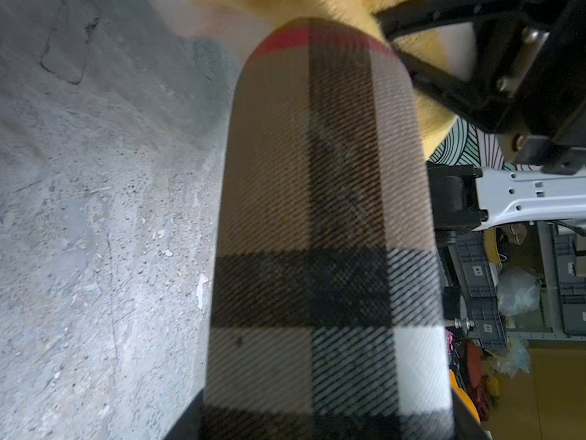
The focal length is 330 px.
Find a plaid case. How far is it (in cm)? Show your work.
Position in the image: (313, 157)
Edge pixels: (216, 259), (437, 260)
Span in pixels = √((437 − 216)² + (260 − 259)²) = 221 px
Actual span ≈ 5.3 cm
Depth = focal length × actual span ÷ span in pixels = 330 × 5.3 ÷ 221 = 7.9 cm
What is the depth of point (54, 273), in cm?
16.5
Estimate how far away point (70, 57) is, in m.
0.184
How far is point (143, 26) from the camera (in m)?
0.225
